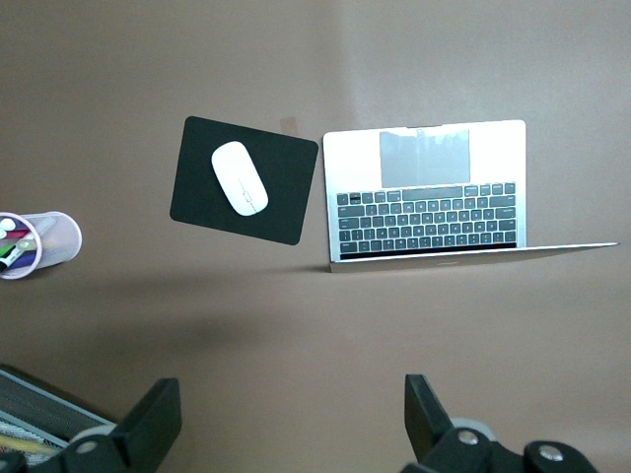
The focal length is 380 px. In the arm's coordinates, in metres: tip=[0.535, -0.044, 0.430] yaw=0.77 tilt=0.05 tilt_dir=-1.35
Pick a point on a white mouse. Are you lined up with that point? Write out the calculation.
White mouse: pixel (240, 181)
Spot straight below the gripper: (319, 243)
Gap right in the image ≈ -0.114 m
Gap up in the image ≈ 0.098 m
Image right, in the arm's axes = (cos(yaw), sin(yaw)) = (cos(0.77), sin(0.77)) = (0.718, 0.696)
Image up, in the arm's axes = (-sin(yaw), cos(yaw)) = (-0.696, 0.718)
Move = gap right * image right + gap up * image up = -0.114 * (0.718, 0.696) + 0.098 * (-0.696, 0.718) = (-0.150, -0.009) m
Goal = tip + move = (0.535, -0.044) + (-0.150, -0.009) = (0.385, -0.053) m
Distance to move = sqrt((-0.150)^2 + (-0.009)^2) = 0.150 m
Lined up (within 0.02 m)? 0.150 >= 0.02, so no
